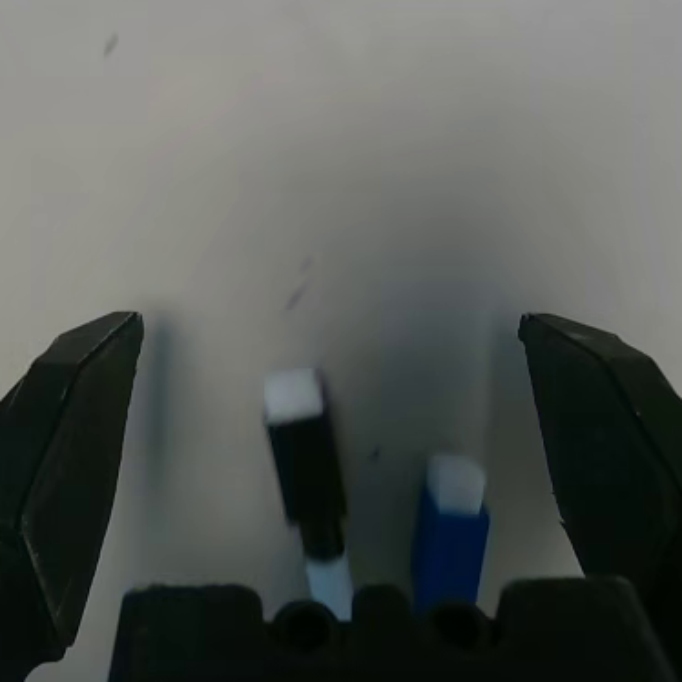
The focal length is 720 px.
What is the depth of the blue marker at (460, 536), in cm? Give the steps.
True size ≈ 1.5 cm
Opposite edges: (414, 529), (486, 540)
Size in the image = √((486 − 414)² + (540 − 529)²) = 73 px
Depth = focal length × true size / size in the image = 720 × 1.5 / 73 = 14.8 cm
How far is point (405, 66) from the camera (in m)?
0.133
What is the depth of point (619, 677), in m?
0.055
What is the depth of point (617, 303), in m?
0.144
